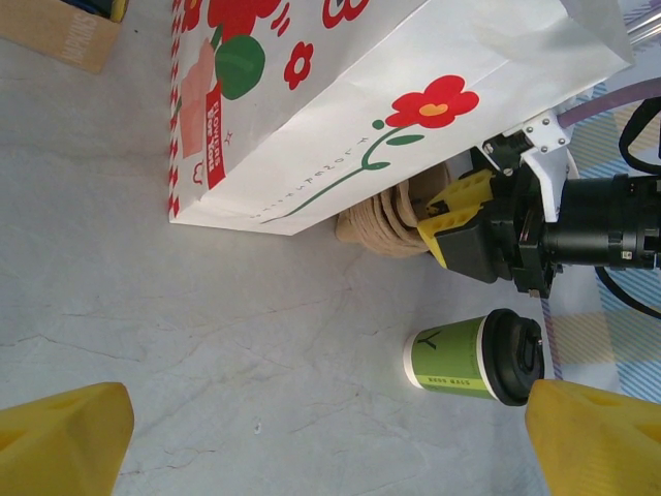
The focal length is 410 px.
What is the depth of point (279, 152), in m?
0.215
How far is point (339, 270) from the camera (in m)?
0.408
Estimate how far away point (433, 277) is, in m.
0.515
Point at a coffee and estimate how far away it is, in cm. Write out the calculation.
Pixel: (475, 357)
Edges: (409, 338), (543, 364)
Apparent size = √((543 - 409)² + (364 - 338)²) = 136 px
Actual size ≈ 13.1 cm
Depth = focal length · actual size / apparent size = 410 · 13.1 / 136 = 39.5 cm
